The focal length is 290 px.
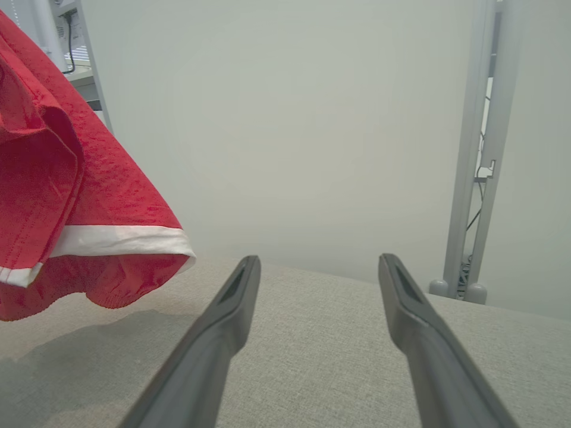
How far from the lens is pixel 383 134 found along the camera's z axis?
0.590 metres

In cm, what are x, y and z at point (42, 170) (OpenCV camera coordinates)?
(-18.5, -3.3, 23.7)

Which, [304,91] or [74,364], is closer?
[74,364]

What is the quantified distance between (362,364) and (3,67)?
0.360 meters

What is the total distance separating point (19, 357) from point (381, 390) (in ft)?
1.216

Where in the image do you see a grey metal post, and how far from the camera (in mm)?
[469, 156], 529 mm

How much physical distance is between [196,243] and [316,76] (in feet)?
2.039

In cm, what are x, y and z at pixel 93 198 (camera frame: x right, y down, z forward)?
(-16.2, -1.3, 26.2)

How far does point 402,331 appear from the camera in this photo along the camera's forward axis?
3.17 inches

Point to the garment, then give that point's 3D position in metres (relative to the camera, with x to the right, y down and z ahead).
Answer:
(43, 196), at (-0.186, -0.013, 0.239)

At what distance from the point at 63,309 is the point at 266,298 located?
0.878ft

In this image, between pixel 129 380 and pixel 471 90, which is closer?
pixel 129 380

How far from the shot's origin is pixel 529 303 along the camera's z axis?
0.547 meters

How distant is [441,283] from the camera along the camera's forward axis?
624 mm

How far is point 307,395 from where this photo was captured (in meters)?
0.234

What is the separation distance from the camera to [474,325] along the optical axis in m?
0.302

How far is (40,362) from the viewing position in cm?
31.0

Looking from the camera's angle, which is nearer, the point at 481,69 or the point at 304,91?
the point at 481,69

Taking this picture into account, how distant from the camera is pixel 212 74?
746 mm
